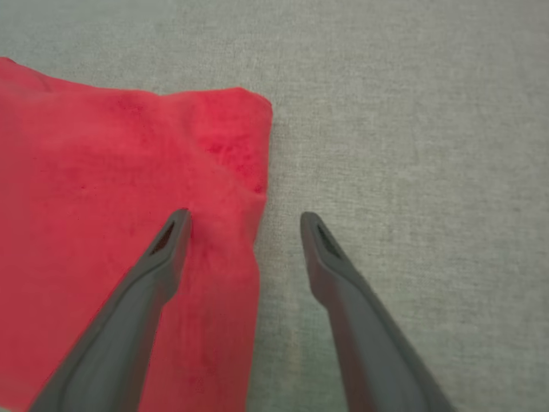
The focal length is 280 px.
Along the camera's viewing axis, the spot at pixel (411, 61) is 0.17 metres out.
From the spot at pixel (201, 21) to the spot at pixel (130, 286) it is 0.20 metres.
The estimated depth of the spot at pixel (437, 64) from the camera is 0.17 metres.
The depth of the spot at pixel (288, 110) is 0.16 metres.
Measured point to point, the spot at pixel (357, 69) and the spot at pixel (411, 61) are 0.03 metres apart.
